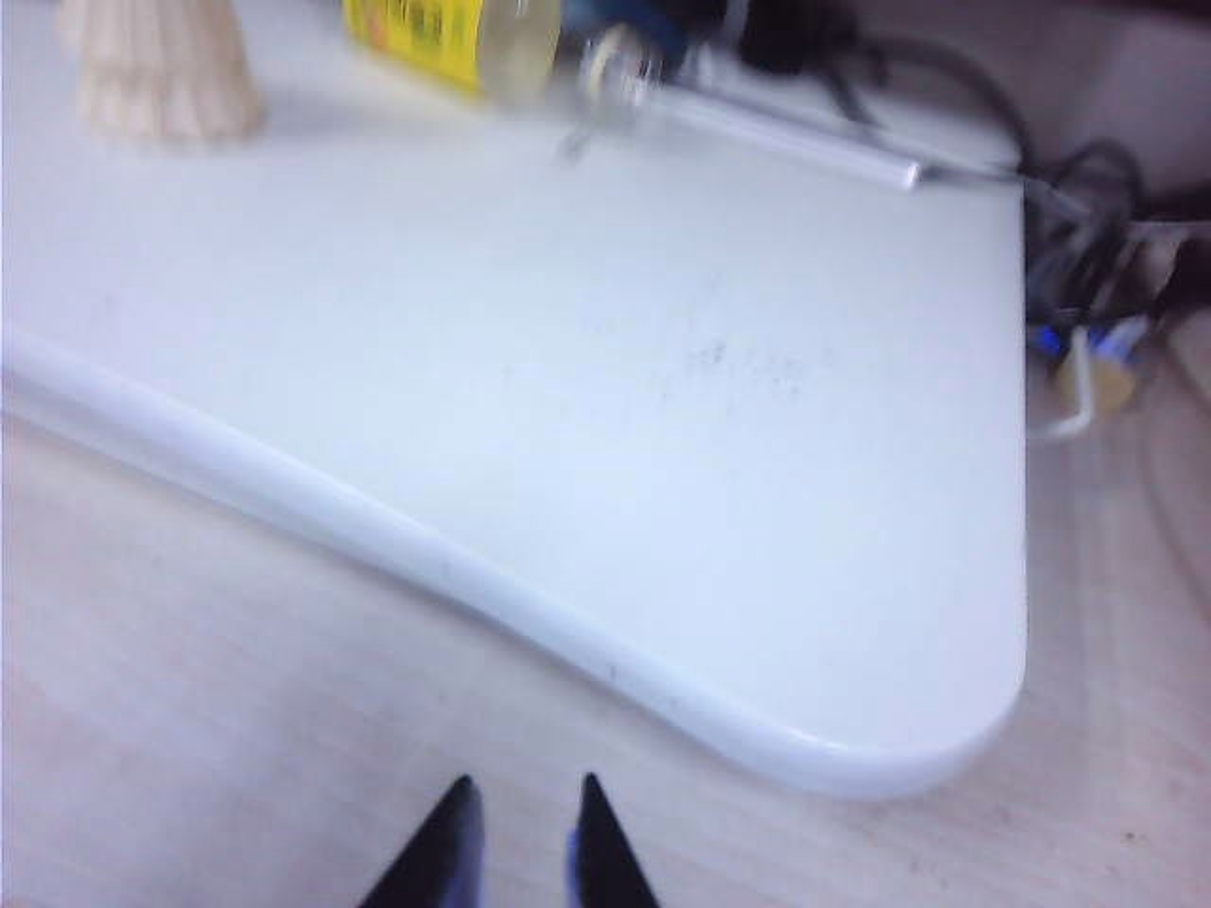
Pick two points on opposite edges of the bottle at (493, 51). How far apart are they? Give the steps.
Real size ≈ 8.5 cm
Edges: (381, 51), (555, 51)
Size in pixels = 555 − 381 = 174 px
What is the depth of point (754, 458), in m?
0.236
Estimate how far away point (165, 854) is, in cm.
18.9
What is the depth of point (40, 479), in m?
0.262
